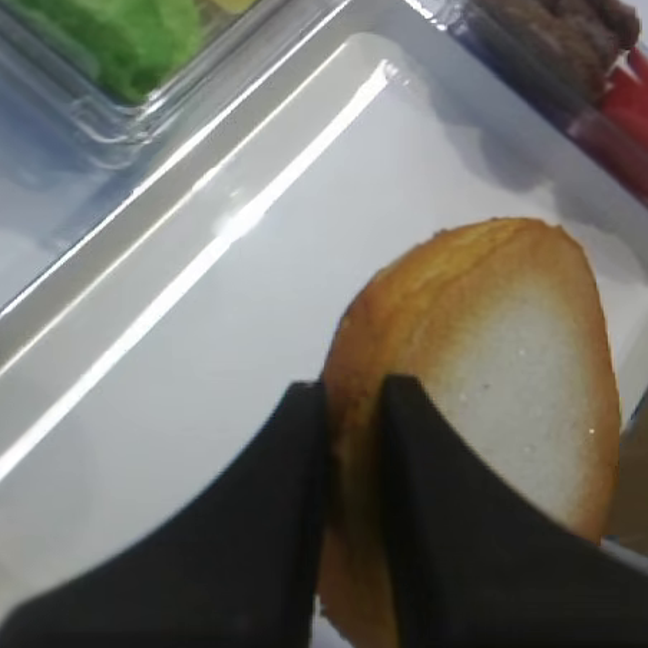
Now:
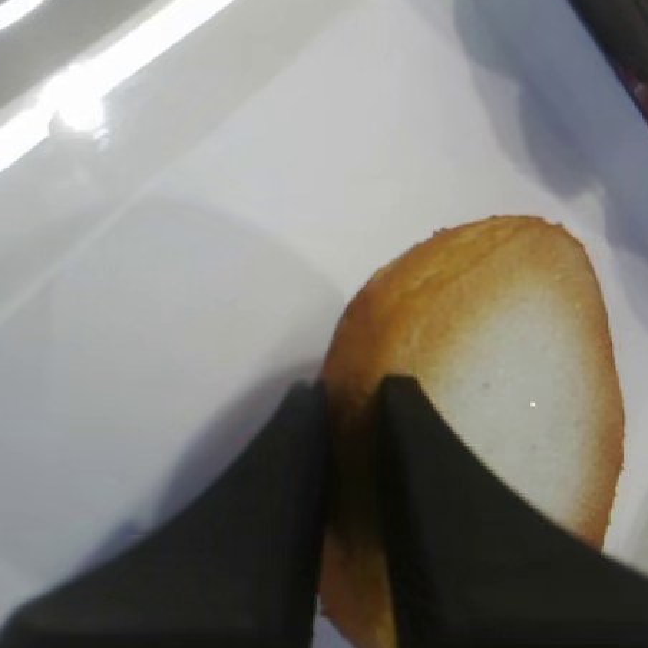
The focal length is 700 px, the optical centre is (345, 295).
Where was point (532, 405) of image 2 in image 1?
moved
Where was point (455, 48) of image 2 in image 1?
[426, 119]
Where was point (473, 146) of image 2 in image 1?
[444, 173]
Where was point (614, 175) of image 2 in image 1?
[555, 175]
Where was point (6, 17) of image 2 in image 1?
[183, 152]
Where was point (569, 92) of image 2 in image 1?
[509, 129]
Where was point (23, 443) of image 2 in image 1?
[206, 337]
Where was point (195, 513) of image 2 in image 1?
on the gripper
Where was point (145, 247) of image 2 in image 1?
[254, 247]
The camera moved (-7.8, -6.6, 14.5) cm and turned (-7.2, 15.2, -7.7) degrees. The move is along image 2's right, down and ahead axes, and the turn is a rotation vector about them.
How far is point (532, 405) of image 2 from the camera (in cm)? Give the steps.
Same point in image 1: it moved, so can't triangulate
Estimated depth ≈ 14.5 cm
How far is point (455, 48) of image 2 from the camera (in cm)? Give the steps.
Same point in image 1: (426, 119)
Lens distortion: small
Without the rotation = (426, 119) rotated by (7.2, -15.2, 7.7) degrees = (269, 22)
Parallax in x = 269 − 455 = -186 px
Pixels from centre = 269 − 345 = -76 px
Depth = (focal length × move right − pixels from centre × move ahead) ÷ parallax = (700 × (-7.8) − (-76) × 14.5) ÷ (-186) = (-5460 − (-1102)) ÷ (-186) = -4358 ÷ (-186) = 23.4 cm
